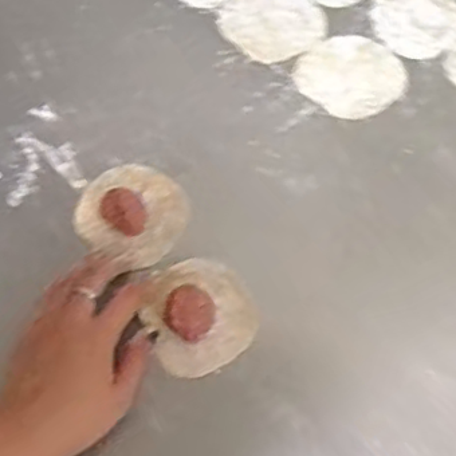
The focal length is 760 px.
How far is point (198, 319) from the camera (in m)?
0.539
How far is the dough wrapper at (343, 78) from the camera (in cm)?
65.2
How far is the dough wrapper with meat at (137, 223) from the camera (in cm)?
58.9
